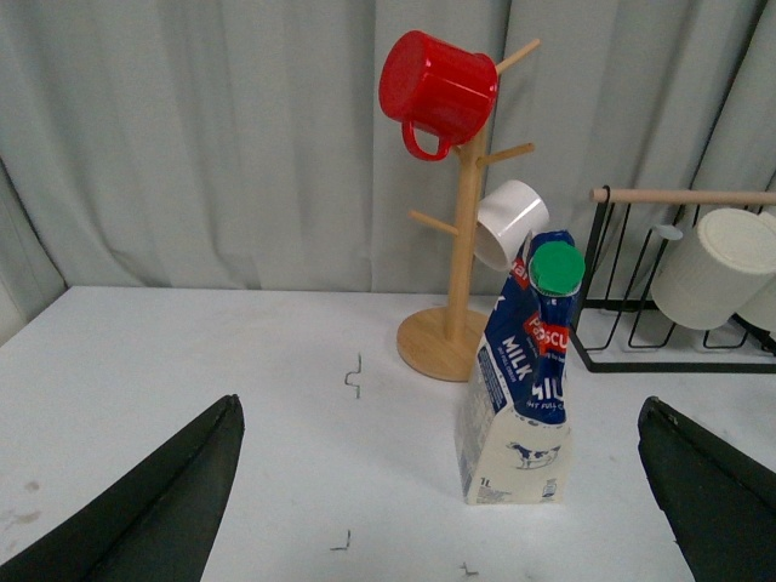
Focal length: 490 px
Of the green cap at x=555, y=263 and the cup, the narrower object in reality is the green cap.
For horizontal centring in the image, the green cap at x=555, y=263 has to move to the left.
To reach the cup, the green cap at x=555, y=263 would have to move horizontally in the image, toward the left.
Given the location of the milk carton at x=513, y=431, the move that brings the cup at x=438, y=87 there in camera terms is 45 mm right, 241 mm down and 38 mm back.
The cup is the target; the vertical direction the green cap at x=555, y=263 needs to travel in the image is up.
